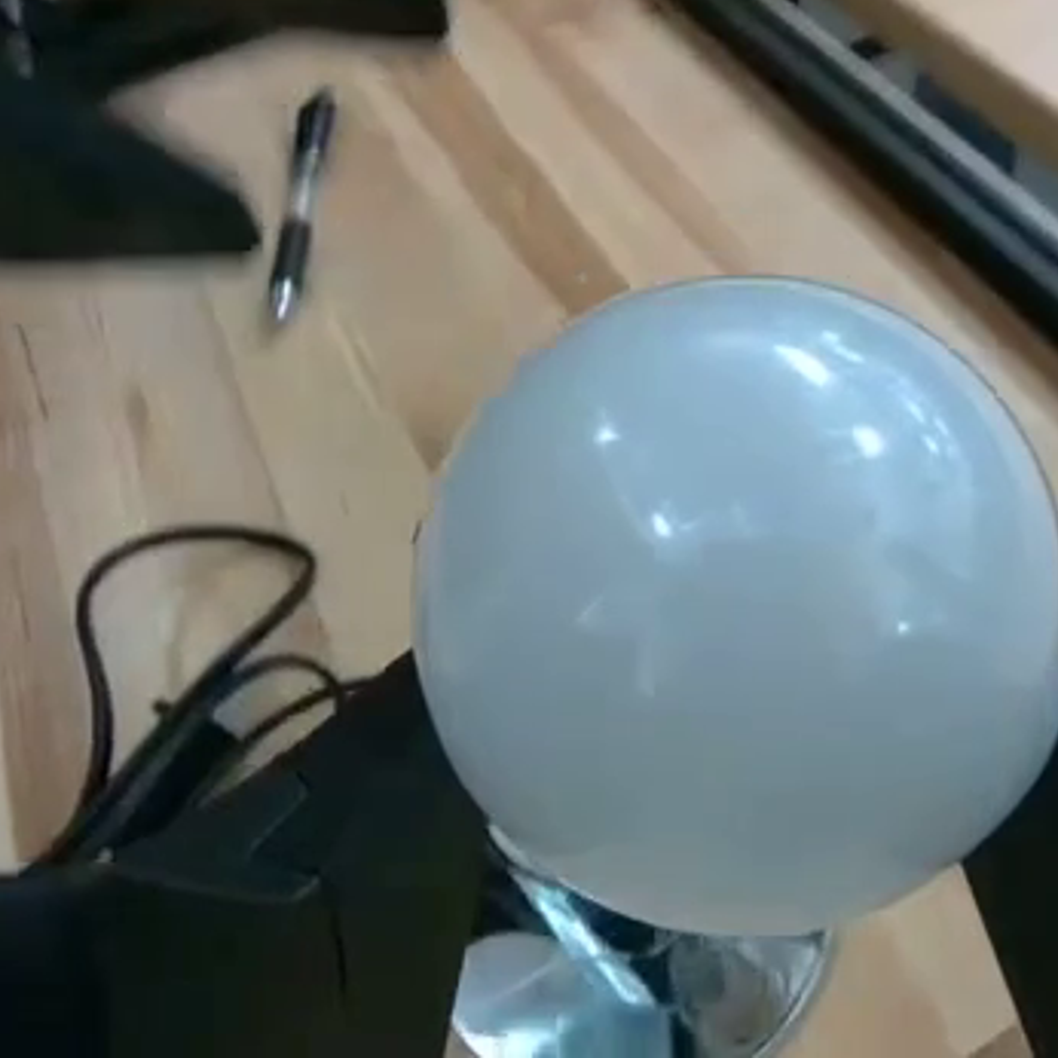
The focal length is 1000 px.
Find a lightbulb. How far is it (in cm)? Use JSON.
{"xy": [741, 597], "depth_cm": 7.0}
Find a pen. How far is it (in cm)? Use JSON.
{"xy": [292, 252], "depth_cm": 37.3}
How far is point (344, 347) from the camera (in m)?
0.352
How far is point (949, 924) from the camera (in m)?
0.225
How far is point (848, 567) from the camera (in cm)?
7.1
